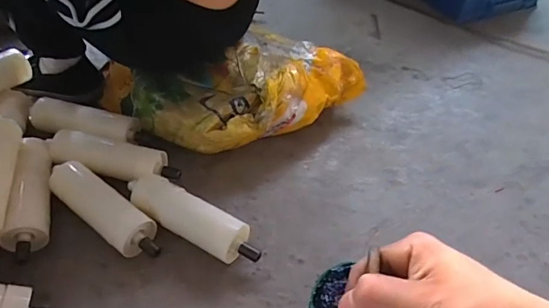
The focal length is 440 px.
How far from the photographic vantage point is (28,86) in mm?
846

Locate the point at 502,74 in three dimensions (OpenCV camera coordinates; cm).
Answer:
(50.7, -17.8, 98.4)

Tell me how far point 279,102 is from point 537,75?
2.170ft

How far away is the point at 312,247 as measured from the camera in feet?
2.176

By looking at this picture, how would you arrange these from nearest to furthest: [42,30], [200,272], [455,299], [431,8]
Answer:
1. [455,299]
2. [200,272]
3. [42,30]
4. [431,8]

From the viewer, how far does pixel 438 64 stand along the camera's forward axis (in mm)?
1011

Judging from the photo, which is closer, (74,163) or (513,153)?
(74,163)

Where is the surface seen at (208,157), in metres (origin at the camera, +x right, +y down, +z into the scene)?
(-0.114, 0.007, 0.764)

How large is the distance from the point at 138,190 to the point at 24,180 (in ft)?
0.546

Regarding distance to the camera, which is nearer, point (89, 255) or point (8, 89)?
point (89, 255)

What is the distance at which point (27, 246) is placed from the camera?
2.008ft

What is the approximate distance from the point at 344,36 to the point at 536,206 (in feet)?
1.866

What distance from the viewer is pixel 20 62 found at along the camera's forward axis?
0.803 m

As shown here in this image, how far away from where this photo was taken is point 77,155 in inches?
27.71

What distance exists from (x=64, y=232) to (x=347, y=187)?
44.5 centimetres

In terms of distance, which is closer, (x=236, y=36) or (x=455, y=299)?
(x=455, y=299)

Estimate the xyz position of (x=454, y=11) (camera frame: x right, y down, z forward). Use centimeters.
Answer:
(48.5, -38.4, 119.3)

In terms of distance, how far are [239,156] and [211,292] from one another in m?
0.254

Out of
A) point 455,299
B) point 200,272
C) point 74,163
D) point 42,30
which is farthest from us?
point 42,30

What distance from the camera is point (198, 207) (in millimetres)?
633

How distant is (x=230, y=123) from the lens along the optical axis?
0.732m

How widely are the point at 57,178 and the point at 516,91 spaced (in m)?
0.931

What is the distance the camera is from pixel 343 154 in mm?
794
